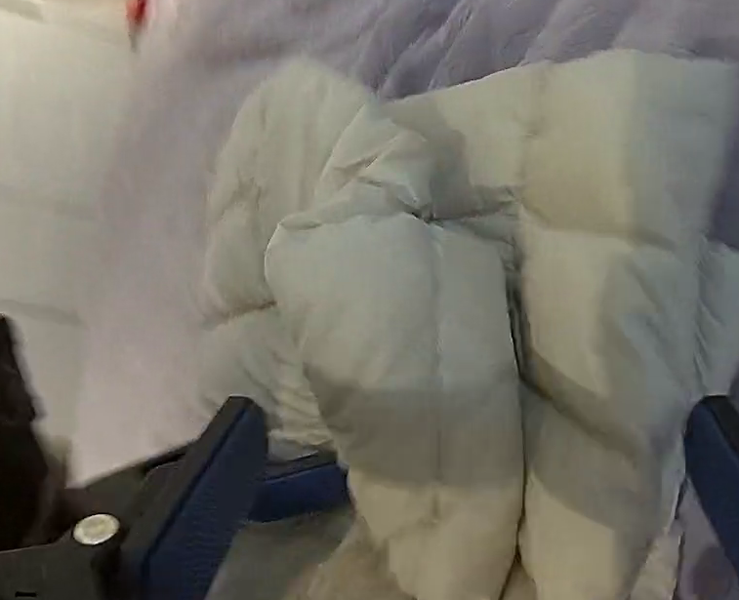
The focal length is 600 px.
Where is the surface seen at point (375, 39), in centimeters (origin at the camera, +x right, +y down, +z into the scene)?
(0.0, -18.0, 39.1)

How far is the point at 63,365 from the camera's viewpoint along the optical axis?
186.0cm

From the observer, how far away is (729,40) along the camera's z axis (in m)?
0.196

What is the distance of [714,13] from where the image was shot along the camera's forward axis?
20.2 cm

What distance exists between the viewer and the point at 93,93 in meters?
2.029

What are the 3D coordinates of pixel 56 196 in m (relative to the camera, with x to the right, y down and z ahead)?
(-1.135, -0.335, 1.916)

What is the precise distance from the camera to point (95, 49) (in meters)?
2.042

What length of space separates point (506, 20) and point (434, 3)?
0.242 ft

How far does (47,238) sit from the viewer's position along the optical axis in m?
1.878

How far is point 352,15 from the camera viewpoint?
0.431 metres

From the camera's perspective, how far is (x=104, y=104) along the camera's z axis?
2060 millimetres

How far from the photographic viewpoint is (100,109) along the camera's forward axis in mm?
2045

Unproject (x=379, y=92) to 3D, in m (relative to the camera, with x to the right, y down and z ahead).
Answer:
(0.004, -0.131, 0.365)
